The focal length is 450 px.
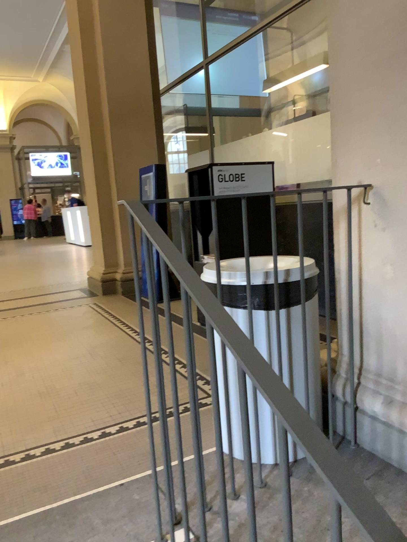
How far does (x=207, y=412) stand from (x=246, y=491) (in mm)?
1026

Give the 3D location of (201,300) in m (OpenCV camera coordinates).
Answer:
(-0.01, 0.06, 0.83)

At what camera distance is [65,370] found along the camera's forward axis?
9.32 ft

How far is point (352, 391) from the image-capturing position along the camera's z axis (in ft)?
5.96

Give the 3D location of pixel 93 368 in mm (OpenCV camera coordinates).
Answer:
(-700, 624, 2857)

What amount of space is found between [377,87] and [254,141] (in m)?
2.92

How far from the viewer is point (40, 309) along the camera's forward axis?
186 inches

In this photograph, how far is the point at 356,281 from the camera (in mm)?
1786

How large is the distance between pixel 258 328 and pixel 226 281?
8.0 inches

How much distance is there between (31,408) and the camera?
2.32 metres

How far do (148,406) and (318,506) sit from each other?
0.69 meters

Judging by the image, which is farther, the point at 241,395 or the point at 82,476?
the point at 82,476

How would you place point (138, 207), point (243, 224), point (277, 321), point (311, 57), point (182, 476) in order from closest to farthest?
1. point (138, 207)
2. point (182, 476)
3. point (277, 321)
4. point (243, 224)
5. point (311, 57)

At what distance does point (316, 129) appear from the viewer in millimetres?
3674

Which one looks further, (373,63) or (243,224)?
(243,224)

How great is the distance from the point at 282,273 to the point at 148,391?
668 millimetres

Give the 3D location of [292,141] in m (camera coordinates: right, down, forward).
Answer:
(0.74, -1.08, 3.83)

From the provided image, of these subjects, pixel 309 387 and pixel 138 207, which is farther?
pixel 309 387

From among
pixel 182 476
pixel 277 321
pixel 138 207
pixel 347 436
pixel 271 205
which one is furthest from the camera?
pixel 271 205

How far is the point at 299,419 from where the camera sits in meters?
0.64

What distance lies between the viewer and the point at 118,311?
4.51 meters

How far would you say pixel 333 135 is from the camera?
5.85 feet

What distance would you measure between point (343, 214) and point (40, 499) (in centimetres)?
153
